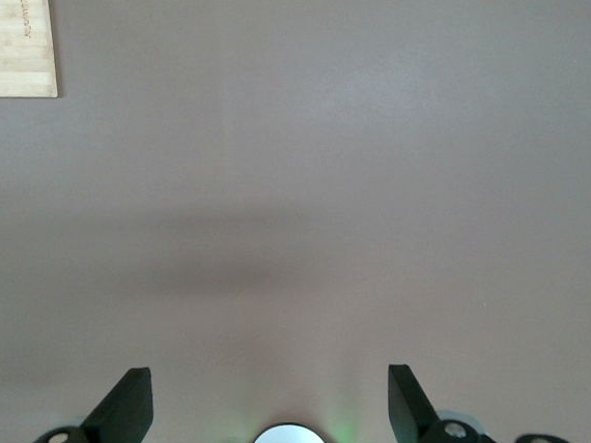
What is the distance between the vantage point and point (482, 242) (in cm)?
65.1

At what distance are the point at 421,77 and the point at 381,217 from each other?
0.733 feet

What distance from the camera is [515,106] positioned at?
60.6 cm

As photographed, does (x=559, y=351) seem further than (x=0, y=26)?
Yes

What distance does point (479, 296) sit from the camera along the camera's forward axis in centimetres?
67.1

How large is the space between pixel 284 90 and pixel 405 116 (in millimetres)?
190

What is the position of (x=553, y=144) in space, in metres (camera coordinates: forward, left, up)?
(0.615, -0.398, 0.120)

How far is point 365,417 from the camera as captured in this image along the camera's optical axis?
0.73 m

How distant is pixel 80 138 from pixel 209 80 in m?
0.23

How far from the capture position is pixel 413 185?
63.8cm

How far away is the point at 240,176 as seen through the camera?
0.65 m

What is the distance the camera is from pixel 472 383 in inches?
27.72

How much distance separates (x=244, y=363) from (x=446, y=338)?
359 millimetres

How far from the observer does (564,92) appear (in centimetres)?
59.9

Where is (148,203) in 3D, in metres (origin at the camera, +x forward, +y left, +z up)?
(0.664, 0.243, 0.030)

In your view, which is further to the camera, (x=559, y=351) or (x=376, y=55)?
(x=559, y=351)

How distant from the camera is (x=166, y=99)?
62.8 cm

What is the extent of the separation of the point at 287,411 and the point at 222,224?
14.52 inches

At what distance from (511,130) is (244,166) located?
419 mm

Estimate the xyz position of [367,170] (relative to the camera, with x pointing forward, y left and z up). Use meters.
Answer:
(0.636, -0.114, 0.081)

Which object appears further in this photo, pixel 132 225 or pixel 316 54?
pixel 132 225
